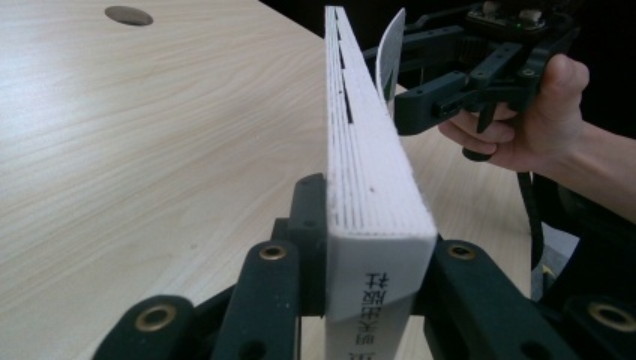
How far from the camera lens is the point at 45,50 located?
0.288m

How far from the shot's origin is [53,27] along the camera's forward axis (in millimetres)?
315

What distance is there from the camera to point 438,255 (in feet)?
0.226

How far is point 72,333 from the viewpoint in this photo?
15.4 centimetres

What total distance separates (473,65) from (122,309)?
25.9cm

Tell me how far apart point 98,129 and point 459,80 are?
9.96 inches

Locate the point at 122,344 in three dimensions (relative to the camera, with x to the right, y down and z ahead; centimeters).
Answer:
(-3.2, 2.7, 5.2)

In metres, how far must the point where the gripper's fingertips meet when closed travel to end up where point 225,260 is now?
0.126

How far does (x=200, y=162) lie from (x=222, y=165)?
0.057 feet

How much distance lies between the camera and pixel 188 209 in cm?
22.4

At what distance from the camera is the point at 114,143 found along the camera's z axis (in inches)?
9.53

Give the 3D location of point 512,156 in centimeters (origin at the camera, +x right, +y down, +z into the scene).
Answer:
(17.4, -2.0, 28.8)

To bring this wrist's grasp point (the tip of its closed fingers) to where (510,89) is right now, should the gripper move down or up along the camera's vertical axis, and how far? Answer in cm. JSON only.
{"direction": "up", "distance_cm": 5.5}

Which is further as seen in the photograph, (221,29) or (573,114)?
(221,29)

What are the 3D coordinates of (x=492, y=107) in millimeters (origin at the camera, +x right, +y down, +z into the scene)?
(110, -45, 202)

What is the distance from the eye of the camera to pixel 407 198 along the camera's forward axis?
6.5 centimetres

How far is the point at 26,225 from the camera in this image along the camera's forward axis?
0.593 feet

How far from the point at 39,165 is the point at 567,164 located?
412 millimetres

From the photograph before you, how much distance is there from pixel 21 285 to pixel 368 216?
191 millimetres

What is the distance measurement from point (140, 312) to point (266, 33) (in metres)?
0.490

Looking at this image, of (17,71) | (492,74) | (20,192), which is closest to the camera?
(492,74)

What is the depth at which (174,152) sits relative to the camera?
0.841 feet

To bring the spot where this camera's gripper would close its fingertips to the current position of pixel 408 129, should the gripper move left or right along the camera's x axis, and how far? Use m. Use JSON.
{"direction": "right", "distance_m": 0.036}

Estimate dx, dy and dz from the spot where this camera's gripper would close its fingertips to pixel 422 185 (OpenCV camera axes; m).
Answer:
(0.101, 0.000, 0.231)

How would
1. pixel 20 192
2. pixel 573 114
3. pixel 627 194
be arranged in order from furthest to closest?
pixel 627 194 → pixel 573 114 → pixel 20 192

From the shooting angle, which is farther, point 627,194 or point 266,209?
point 627,194
